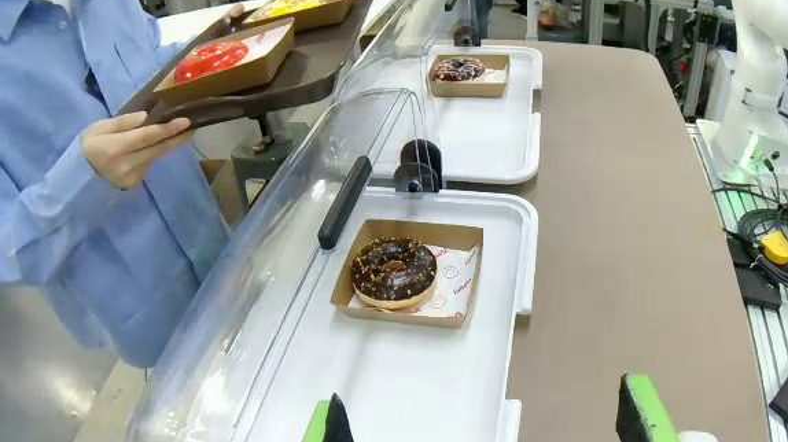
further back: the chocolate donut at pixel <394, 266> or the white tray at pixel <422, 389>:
the chocolate donut
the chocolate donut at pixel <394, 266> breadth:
9.3 cm
